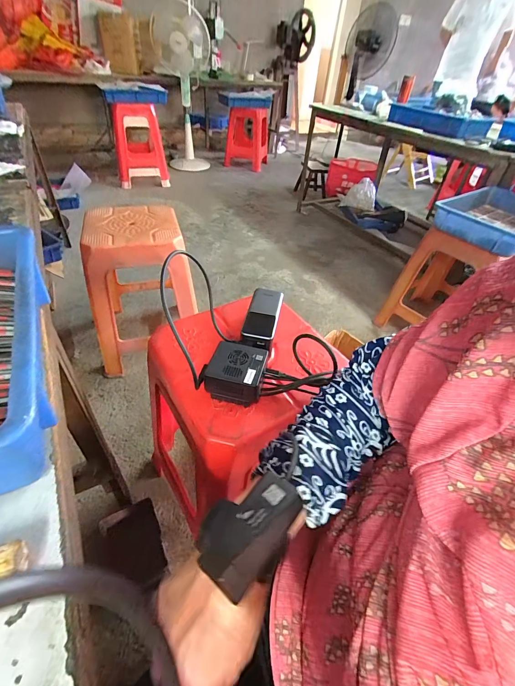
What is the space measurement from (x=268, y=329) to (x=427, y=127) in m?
1.657

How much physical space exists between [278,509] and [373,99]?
8.627ft

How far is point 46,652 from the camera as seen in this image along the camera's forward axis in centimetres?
16.7

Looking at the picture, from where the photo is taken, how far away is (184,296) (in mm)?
1097

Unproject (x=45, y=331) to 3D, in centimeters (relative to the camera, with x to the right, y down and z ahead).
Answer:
(-24.4, -1.3, 36.5)

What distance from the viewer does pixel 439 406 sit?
0.177 metres

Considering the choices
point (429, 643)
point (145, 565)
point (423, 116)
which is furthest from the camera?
point (423, 116)

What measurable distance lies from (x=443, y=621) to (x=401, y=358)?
0.155 m

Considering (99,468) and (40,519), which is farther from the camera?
(99,468)

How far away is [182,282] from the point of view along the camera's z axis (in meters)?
1.057

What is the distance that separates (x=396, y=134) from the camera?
68.04 inches

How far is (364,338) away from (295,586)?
1249mm

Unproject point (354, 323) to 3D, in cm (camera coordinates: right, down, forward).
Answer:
(45.4, -9.3, 148.2)

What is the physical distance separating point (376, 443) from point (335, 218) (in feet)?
8.371

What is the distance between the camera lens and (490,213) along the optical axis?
4.139 ft

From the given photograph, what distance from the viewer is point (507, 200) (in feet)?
4.231

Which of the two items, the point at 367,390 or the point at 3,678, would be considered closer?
the point at 3,678

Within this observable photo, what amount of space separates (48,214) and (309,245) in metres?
1.437

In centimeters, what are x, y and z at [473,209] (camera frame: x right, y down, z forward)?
(84.6, -52.1, 124.1)

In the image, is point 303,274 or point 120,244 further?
point 303,274

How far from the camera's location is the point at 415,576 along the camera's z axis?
16.4cm

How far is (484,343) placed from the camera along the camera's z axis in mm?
152

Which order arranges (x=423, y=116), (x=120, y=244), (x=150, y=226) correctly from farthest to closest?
(x=423, y=116) > (x=150, y=226) > (x=120, y=244)
